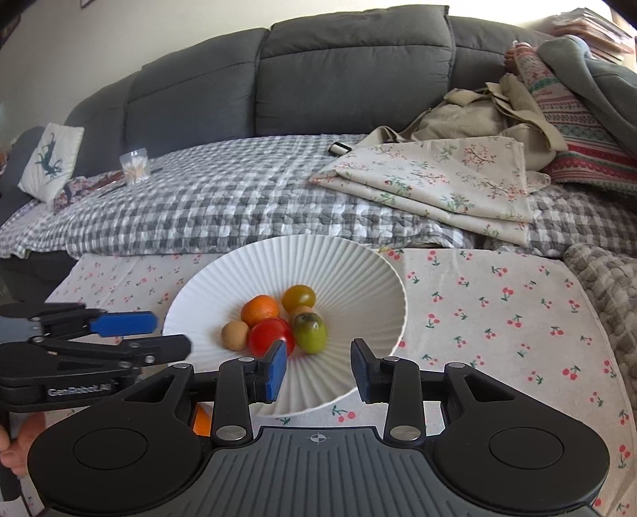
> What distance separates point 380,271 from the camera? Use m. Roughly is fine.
0.27 metres.
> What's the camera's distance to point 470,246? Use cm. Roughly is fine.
33 centimetres.
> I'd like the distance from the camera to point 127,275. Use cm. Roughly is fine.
39 centimetres.
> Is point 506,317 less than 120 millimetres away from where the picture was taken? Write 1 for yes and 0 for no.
0
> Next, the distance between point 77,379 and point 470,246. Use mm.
387 millimetres.
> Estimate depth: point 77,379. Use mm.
102 millimetres.
